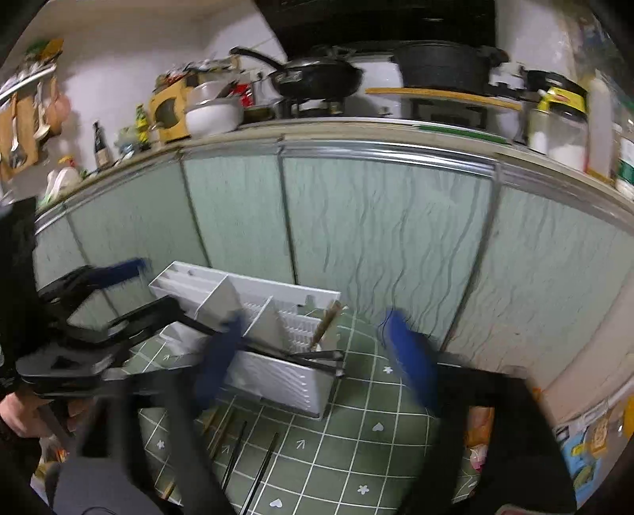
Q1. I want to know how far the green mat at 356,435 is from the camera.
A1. ~26.0 cm

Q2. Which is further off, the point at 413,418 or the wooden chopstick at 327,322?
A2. the point at 413,418

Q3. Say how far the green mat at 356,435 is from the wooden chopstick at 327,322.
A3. ~19.4 cm

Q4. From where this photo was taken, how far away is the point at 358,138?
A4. ~41.6 cm

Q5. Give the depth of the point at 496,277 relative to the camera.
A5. ~37.5 cm

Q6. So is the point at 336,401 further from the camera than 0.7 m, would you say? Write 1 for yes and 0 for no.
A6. 0

